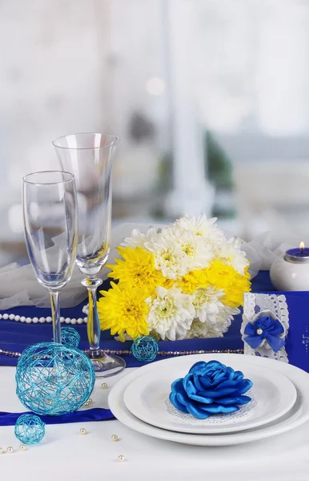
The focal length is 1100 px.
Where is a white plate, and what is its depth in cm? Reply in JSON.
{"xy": [245, 418], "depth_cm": 108.8}
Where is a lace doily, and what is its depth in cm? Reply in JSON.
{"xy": [214, 418], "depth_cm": 108.9}
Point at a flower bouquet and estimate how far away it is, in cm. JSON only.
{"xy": [176, 283], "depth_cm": 131.1}
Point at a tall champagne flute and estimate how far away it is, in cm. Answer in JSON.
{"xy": [91, 224], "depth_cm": 121.7}
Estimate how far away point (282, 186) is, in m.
1.621
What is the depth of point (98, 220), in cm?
122.0
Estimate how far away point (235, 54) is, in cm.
157.1
